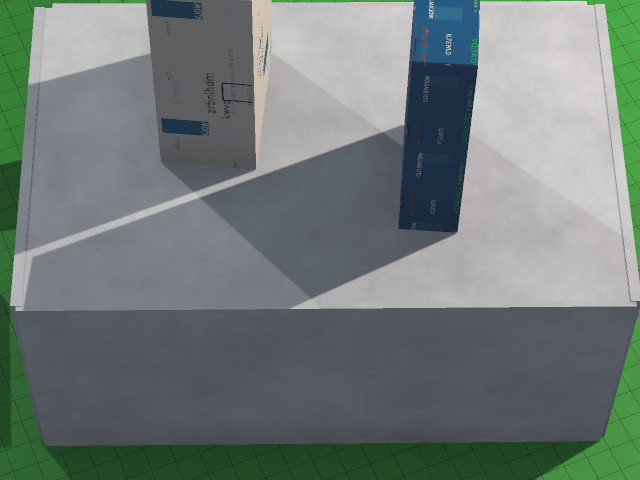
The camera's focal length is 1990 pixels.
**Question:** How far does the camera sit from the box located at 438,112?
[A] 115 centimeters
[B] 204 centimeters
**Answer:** [A] 115 centimeters

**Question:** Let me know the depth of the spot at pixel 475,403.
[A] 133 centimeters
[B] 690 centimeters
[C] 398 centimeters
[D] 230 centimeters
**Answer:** [A] 133 centimeters

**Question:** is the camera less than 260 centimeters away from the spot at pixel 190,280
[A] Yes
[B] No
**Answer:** [A] Yes

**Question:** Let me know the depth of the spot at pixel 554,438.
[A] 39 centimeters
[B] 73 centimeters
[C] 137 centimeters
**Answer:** [C] 137 centimeters

